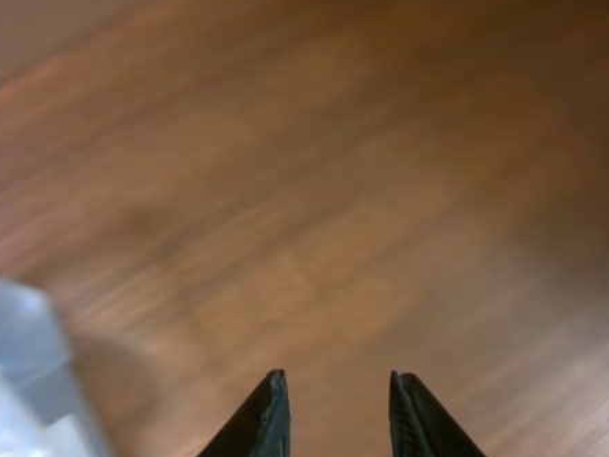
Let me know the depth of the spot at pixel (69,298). Somewhere near 39.3 centimeters.
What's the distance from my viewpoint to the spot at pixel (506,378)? Estimated at 34.3 centimeters.
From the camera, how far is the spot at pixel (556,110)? The camera is 39.2 centimeters from the spot at pixel (556,110).
